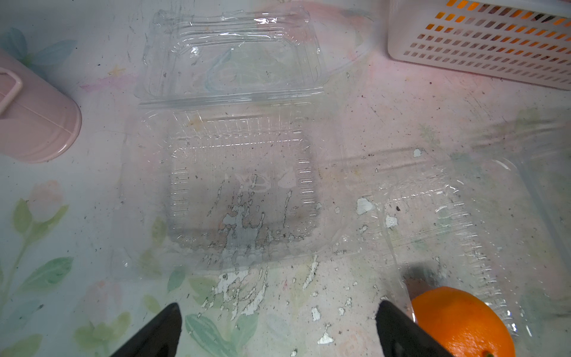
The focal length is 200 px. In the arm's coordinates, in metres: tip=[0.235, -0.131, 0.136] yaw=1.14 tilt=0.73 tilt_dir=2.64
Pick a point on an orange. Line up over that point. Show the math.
Orange: at (455, 317)
Spot straight below the gripper: (272, 271)
Gap right in the image: about 0.156 m
Gap up in the image: about -0.032 m
Image right, in the arm's axes = (cos(yaw), sin(yaw)) = (cos(1.14), sin(1.14)) = (0.418, 0.909)
Image up, in the arm's axes = (-sin(yaw), cos(yaw)) = (-0.909, 0.418)
Move = gap right * image right + gap up * image up = 0.156 * (0.418, 0.909) + (-0.032) * (-0.909, 0.418) = (0.094, 0.128) m
New position = tip + move = (0.235, -0.131) + (0.094, 0.128) = (0.329, -0.003) m
Distance to move = sqrt(0.094^2 + 0.128^2) = 0.159 m
Lined up before moving (within 0.02 m)? 0.159 >= 0.02, so no
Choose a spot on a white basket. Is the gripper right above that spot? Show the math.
White basket: at (502, 40)
Spot straight below the gripper: (272, 271)
Gap right in the image: about 0.260 m
Gap up in the image: about 0.236 m
Image right, in the arm's axes = (cos(yaw), sin(yaw)) = (cos(1.14), sin(1.14)) = (0.418, 0.909)
Image up, in the arm's axes = (-sin(yaw), cos(yaw)) = (-0.909, 0.418)
Move = gap right * image right + gap up * image up = 0.260 * (0.418, 0.909) + 0.236 * (-0.909, 0.418) = (-0.106, 0.335) m
New position = tip + move = (0.235, -0.131) + (-0.106, 0.335) = (0.129, 0.204) m
Distance to move = sqrt((-0.106)^2 + 0.335^2) = 0.351 m
Lined up (within 0.02 m)? 0.351 >= 0.02, so no
